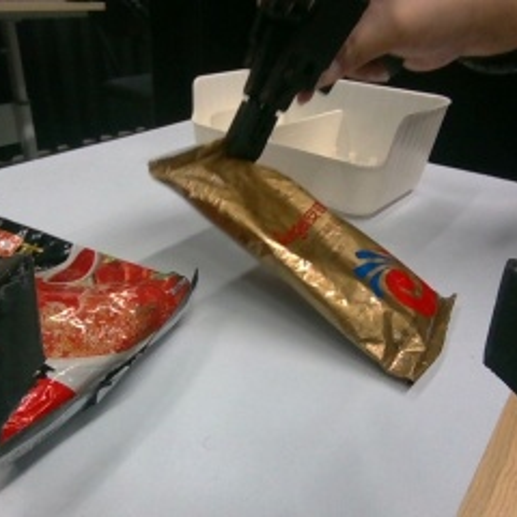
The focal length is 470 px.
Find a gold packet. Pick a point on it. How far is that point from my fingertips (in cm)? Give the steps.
Where the fingertips would meet: pixel (259, 290), depth ~ 11.4 cm
Gold packet: pixel (358, 285), depth ~ 27.2 cm
Forward = object depth - fingertip depth = 27.2 - 11.4 = 15.8 cm
Right of the fingertips ~ 7.1 cm
Down from the fingertips ~ 0.8 cm
Total distance = sqrt(forward**2 + right**2 + down**2) = sqrt(15.8**2 + 7.1**2 + 0.8**2) = 17.3 cm
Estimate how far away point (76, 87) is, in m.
2.37
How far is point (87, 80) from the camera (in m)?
2.39
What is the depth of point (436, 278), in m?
0.34
